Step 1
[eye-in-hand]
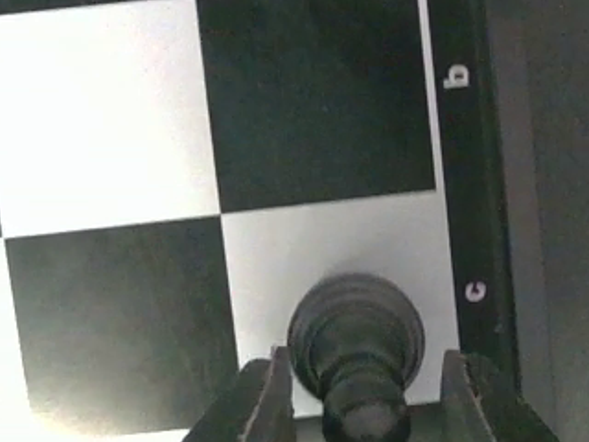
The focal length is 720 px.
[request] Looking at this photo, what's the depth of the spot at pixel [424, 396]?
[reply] Approximately 110 mm.
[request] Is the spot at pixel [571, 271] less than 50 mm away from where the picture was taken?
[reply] nope
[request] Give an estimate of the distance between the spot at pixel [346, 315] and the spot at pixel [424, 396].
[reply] Best guess: 20 mm.
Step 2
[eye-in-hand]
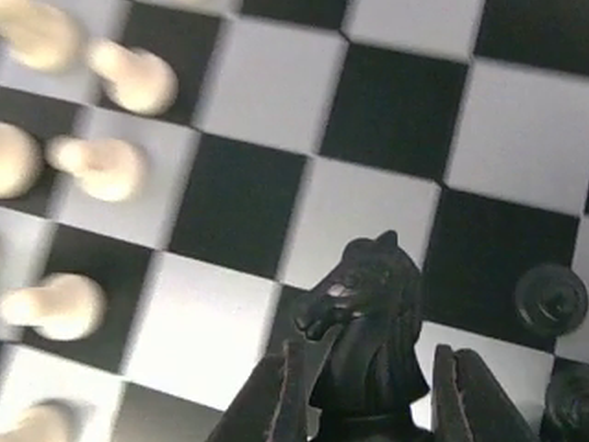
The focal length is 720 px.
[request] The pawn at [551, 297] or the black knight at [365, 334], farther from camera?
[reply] The more distant is the pawn.
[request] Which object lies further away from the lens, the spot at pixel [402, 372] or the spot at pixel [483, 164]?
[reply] Probably the spot at pixel [483, 164].
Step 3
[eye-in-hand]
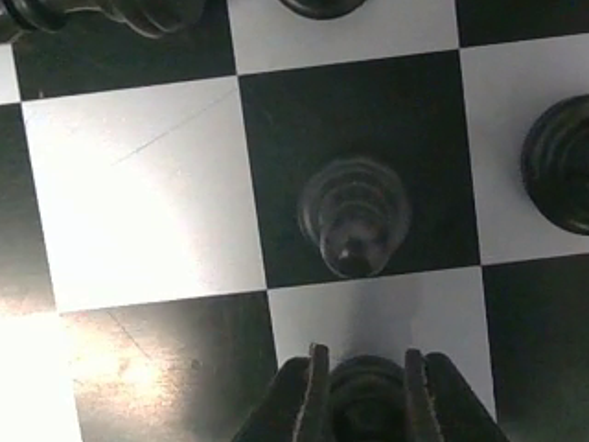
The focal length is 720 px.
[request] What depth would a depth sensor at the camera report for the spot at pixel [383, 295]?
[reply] Close to 107 mm.
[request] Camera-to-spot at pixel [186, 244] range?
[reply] The spot at pixel [186, 244] sits about 108 mm away.
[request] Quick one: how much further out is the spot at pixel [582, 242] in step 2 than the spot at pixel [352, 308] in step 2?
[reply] Approximately 70 mm.
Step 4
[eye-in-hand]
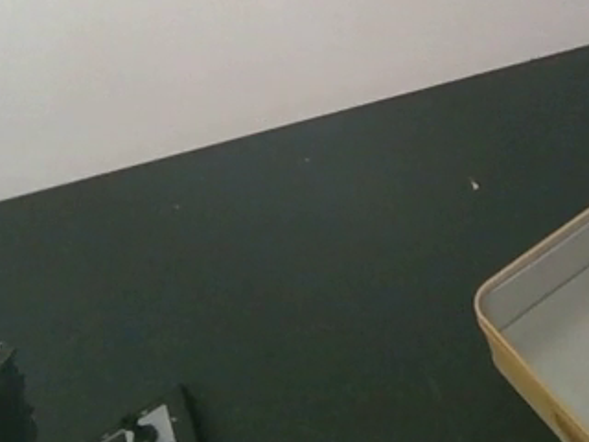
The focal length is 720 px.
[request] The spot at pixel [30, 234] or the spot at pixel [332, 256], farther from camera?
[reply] My answer is the spot at pixel [30, 234].
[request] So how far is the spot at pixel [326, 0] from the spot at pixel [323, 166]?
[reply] About 159 mm.
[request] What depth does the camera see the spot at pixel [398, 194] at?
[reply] It's about 618 mm away.
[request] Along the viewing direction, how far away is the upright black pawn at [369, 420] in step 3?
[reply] The camera is 95 mm from the upright black pawn at [369, 420] in step 3.
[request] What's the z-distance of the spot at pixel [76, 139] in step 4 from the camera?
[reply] It's 827 mm away.
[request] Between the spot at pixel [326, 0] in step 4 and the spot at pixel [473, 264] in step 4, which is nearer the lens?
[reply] It's the spot at pixel [473, 264] in step 4.
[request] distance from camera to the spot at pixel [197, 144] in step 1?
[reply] Estimated at 104 mm.
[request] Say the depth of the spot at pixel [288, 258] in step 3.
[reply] 107 mm or so.
